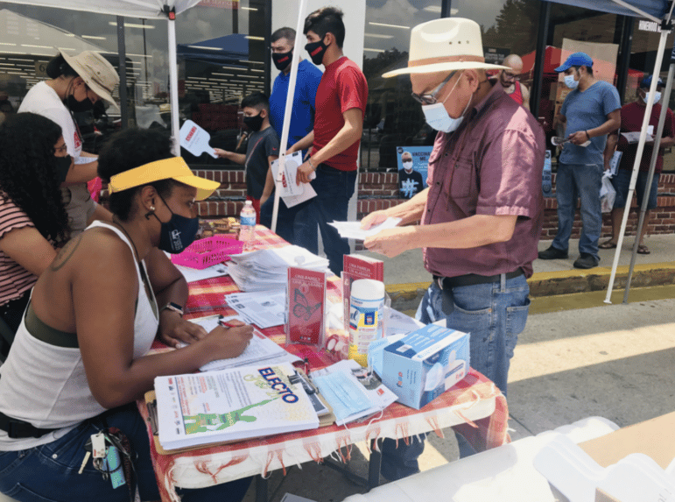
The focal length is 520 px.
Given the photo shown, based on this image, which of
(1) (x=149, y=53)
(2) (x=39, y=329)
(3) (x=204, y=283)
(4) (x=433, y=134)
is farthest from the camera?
(4) (x=433, y=134)

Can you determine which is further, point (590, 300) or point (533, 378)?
point (590, 300)

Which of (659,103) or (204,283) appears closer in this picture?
(204,283)

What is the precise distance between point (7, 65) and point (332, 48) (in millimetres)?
3203

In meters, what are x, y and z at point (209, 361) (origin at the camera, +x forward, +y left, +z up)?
(1.51, 0.37, -0.32)

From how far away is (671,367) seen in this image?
12.4 feet

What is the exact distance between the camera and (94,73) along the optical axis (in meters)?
3.53

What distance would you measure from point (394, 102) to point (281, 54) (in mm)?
2210

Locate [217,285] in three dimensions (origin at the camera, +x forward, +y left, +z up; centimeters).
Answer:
(231, 53, -15)

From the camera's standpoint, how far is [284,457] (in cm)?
119

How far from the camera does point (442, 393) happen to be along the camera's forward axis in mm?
1437

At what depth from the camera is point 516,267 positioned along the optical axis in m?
1.88

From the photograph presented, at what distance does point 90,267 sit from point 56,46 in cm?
443

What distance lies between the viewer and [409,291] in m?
4.75

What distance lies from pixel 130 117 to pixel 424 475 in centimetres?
498

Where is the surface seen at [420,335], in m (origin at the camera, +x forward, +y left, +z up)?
(1.46, -0.23, -0.24)

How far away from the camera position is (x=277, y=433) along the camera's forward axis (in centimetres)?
121

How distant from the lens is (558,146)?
671 centimetres

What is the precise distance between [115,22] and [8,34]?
0.93m

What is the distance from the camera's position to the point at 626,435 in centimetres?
122

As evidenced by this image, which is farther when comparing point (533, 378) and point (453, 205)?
point (533, 378)

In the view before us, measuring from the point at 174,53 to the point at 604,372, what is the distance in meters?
3.76

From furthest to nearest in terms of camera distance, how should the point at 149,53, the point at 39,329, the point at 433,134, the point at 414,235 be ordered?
the point at 433,134, the point at 149,53, the point at 414,235, the point at 39,329
